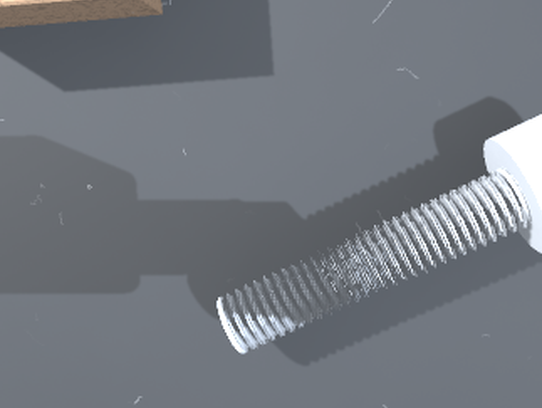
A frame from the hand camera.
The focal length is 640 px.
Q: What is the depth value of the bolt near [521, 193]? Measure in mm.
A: I'd say 184 millimetres.
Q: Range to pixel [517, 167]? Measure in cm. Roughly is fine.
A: Its depth is about 18 centimetres.
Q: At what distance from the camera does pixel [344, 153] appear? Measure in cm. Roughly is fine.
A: 21 centimetres or so.
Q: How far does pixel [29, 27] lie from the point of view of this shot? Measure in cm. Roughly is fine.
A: Around 20 centimetres.
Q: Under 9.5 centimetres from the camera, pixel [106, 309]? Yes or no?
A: No
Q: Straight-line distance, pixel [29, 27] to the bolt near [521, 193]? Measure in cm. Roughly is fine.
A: I'd say 16 centimetres.
